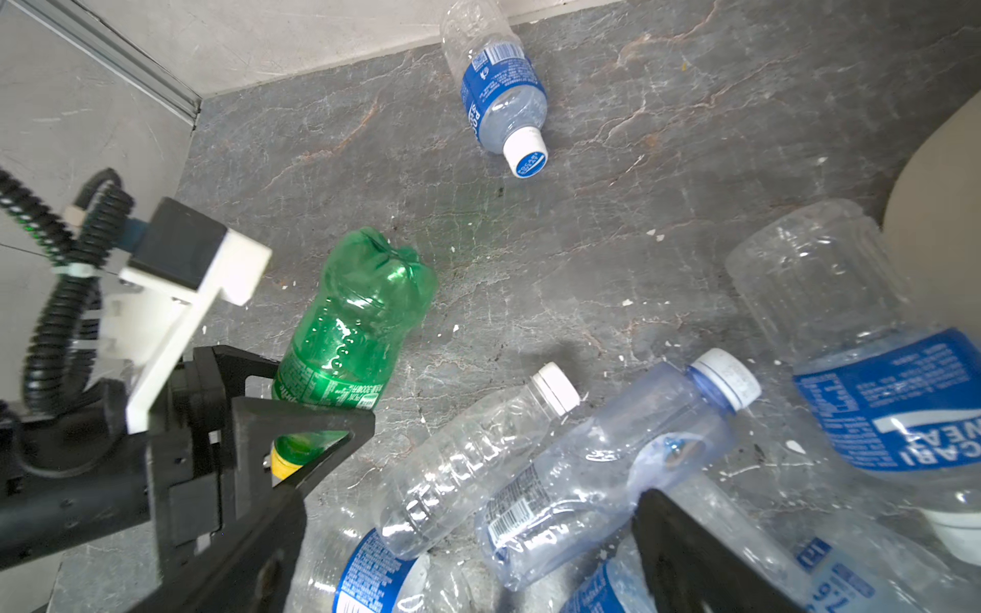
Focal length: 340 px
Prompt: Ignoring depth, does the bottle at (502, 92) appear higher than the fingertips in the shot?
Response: Yes.

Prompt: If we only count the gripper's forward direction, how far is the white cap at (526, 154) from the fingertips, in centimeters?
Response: 22.0cm.

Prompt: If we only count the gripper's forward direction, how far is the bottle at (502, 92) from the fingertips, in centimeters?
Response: 23.7cm.

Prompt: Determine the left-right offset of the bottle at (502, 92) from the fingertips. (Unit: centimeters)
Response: Right 2.9cm.

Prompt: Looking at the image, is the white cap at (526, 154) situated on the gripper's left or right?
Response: Right.

